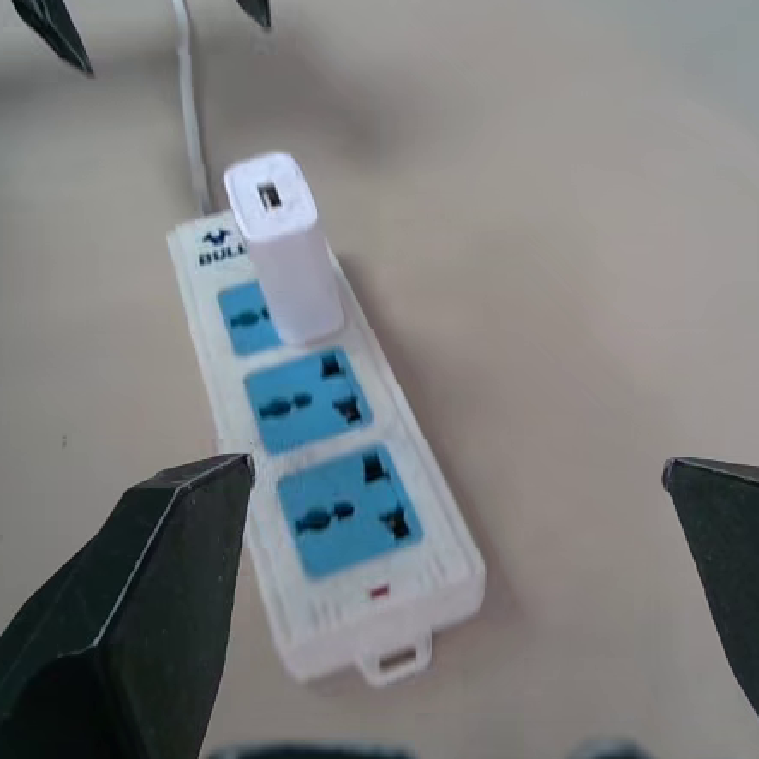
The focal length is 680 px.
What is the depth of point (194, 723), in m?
0.074
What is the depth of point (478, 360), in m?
0.256
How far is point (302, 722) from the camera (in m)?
0.182
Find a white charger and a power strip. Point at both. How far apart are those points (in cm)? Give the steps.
White charger: at (271, 197), depth ~ 19.7 cm
Power strip: at (367, 557), depth ~ 17.7 cm
Offset across the image ~ 10.5 cm
Depth offset = 19.7 - 17.7 = 2.0 cm
Straight-line distance = sqrt(offset across the image**2 + depth offset**2) = sqrt(10.5**2 + 2.0**2) = 10.7 cm
